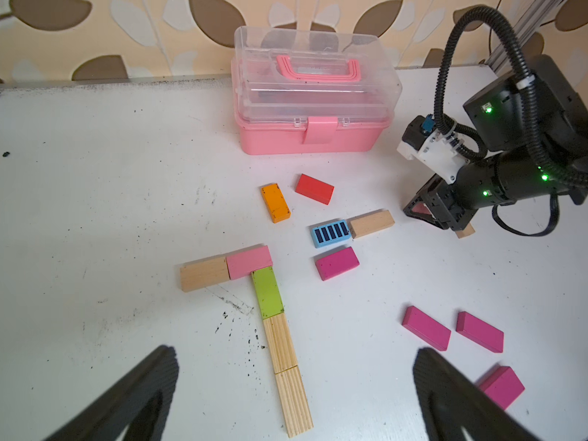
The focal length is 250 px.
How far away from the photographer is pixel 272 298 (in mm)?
321

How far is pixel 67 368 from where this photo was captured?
10.86 inches

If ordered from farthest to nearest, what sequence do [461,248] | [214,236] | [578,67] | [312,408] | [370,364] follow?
1. [578,67]
2. [461,248]
3. [214,236]
4. [370,364]
5. [312,408]

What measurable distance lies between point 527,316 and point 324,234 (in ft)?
1.10

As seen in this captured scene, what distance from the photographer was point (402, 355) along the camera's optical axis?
327 millimetres

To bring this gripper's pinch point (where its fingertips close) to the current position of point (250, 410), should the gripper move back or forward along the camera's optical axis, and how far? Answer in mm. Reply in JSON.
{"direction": "forward", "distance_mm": 186}

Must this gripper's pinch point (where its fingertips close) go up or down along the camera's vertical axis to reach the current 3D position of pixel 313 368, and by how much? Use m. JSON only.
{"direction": "down", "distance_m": 0.123}

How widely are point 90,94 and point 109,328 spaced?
38.7cm

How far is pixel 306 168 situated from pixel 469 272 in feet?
1.02

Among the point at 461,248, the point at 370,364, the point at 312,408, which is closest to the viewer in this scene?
the point at 312,408

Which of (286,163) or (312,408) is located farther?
(286,163)

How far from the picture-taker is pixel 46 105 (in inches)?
16.45

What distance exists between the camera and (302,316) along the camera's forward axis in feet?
1.08

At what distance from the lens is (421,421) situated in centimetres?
29.8

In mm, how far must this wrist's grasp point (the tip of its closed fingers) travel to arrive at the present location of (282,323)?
228

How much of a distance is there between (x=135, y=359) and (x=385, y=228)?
38.2 cm

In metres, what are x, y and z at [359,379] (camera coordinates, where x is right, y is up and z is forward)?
(0.083, -0.186, 0.309)

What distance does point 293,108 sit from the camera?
36.1 centimetres

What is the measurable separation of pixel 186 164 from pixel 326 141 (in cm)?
23.6

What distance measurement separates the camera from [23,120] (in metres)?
0.40

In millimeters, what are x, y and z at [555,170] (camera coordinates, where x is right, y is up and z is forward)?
(244, 44, 225)

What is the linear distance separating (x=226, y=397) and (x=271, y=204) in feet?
0.78

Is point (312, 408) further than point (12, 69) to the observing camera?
No

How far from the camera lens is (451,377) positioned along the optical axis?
7.5 cm

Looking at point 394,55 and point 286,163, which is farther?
point 394,55

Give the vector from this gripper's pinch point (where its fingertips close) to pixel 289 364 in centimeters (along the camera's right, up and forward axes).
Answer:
(-0.6, -11.0, 19.9)

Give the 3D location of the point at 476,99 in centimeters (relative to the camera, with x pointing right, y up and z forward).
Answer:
(18.6, 11.6, 24.7)
